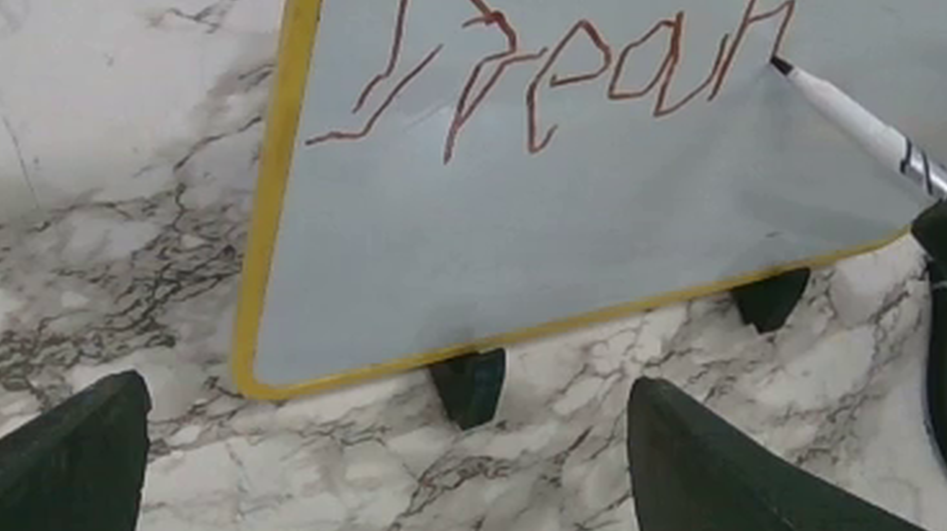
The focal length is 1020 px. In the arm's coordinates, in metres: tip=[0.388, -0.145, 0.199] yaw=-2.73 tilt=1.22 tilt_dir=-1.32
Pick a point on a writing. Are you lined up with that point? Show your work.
Writing: pixel (581, 60)
Where the gripper would land, going straight down: (165, 499)
Offset right in the picture ≈ 0.067 m
Offset up in the picture ≈ 0.096 m
Picture right, in the arm's axes = (cos(yaw), sin(yaw)) = (cos(-2.73), sin(-2.73)) = (-0.916, -0.400)
Picture up, in the arm's axes = (-sin(yaw), cos(yaw)) = (0.400, -0.916)
Move = offset right × picture right + offset up × picture up = 0.067 × (-0.916, -0.400) + 0.096 × (0.400, -0.916) = (-0.023, -0.115) m
Goal = tip + move = (0.388, -0.145) + (-0.023, -0.115) = (0.365, -0.260) m
Length of the move = √((-0.023)² + (-0.115)²) = 0.117 m
Lined up (within 0.02 m)? 0.117 ≥ 0.02, so no
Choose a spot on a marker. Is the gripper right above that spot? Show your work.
Marker: pixel (891, 145)
Where the gripper would land, going straight down: (165, 499)
Offset right in the picture ≈ 0.155 m
Offset up in the picture ≈ 0.085 m
Picture right, in the arm's axes = (cos(yaw), sin(yaw)) = (cos(-2.73), sin(-2.73)) = (-0.916, -0.400)
Picture up, in the arm's axes = (-sin(yaw), cos(yaw)) = (0.400, -0.916)
Move = offset right × picture right + offset up × picture up = 0.155 × (-0.916, -0.400) + 0.085 × (0.400, -0.916) = (-0.108, -0.140) m
Goal = tip + move = (0.388, -0.145) + (-0.108, -0.140) = (0.280, -0.285) m
Length of the move = √((-0.108)² + (-0.140)²) = 0.177 m
Lined up (within 0.02 m)? 0.177 ≥ 0.02, so no
